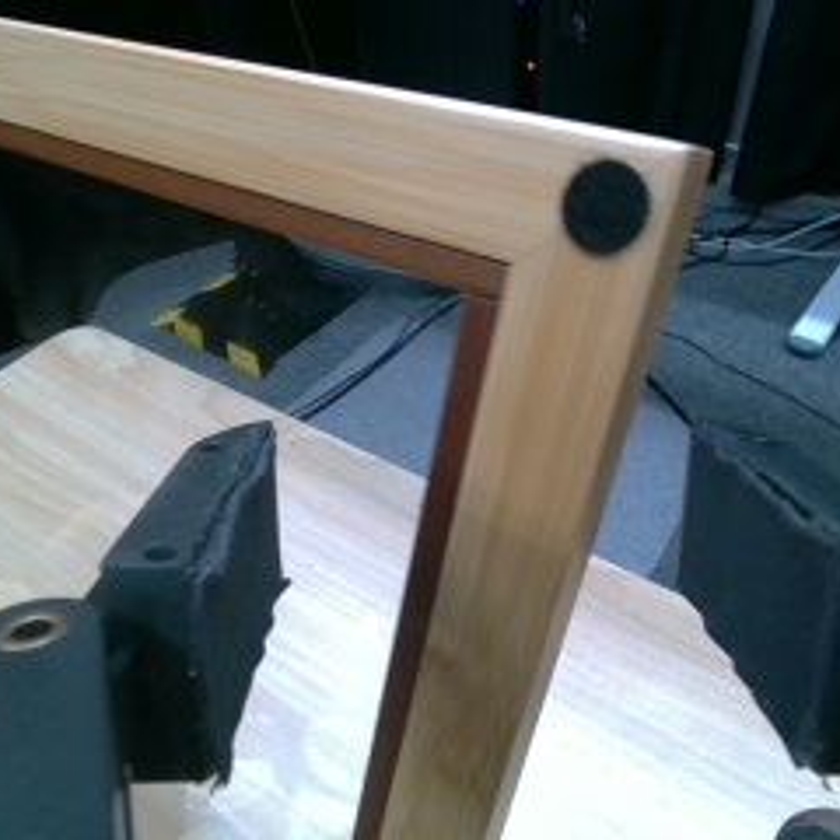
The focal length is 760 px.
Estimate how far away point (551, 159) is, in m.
0.095
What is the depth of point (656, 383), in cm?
141.5
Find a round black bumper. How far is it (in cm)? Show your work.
Pixel: (607, 204)
Endpoints: (572, 239), (636, 175)
Span in pixels = sqrt((636 - 572)^2 + (239 - 175)^2) = 91 px
Actual span ≈ 1.1 cm
Distance from the camera = focal length * actual span / span in pixels = 760 * 1.1 / 91 = 9.2 cm
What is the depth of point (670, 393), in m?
1.390
